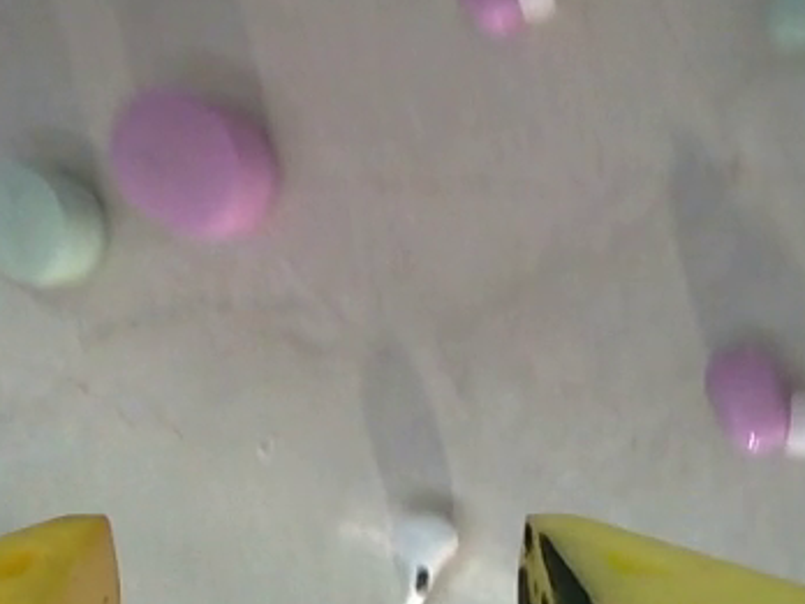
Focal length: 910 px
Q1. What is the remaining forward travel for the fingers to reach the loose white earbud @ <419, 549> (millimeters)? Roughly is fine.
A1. 115 mm

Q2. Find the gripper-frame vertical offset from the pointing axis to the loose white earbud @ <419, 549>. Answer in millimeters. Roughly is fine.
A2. down: 118 mm

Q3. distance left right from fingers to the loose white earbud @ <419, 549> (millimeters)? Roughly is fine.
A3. right: 30 mm

